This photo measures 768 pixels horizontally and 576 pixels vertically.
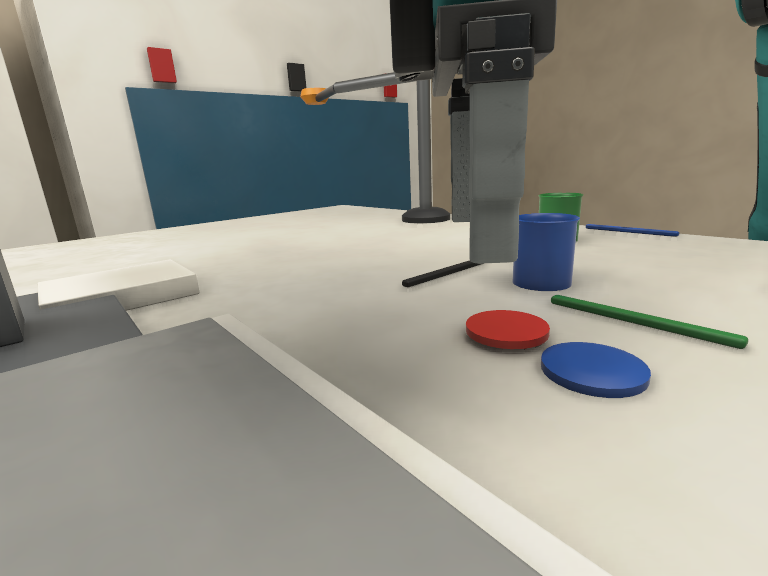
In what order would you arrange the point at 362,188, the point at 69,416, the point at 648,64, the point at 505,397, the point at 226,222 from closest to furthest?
1. the point at 69,416
2. the point at 505,397
3. the point at 226,222
4. the point at 362,188
5. the point at 648,64

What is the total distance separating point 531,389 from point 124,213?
1.527 meters

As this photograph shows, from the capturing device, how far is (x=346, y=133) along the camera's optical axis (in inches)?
73.16

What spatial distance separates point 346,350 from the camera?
309 millimetres

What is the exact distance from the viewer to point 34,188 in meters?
1.225

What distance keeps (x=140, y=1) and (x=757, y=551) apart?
177.7 centimetres

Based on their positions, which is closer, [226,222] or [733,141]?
[226,222]

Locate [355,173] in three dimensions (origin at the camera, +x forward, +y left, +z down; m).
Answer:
(1.933, 0.135, -0.543)

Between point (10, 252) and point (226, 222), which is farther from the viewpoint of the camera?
point (226, 222)

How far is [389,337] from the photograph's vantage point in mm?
327

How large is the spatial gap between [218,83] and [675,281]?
5.192 ft

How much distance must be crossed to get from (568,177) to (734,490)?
14.172ft

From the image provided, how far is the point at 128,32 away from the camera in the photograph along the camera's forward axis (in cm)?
129.4

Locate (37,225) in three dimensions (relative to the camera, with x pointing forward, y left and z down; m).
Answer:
(1.246, 1.058, -0.191)

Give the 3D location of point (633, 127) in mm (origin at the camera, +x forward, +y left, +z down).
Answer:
(3466, -2120, -1364)

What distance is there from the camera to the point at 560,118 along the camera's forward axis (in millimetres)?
3911

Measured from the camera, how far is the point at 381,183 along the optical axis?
2.043 m

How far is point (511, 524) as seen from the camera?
128mm

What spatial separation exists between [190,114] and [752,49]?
365.7cm

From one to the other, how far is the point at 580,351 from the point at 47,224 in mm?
1552

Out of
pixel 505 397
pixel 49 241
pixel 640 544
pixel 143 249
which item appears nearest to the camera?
pixel 640 544

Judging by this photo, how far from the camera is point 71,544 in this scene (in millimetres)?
120

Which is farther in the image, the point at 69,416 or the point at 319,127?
the point at 319,127
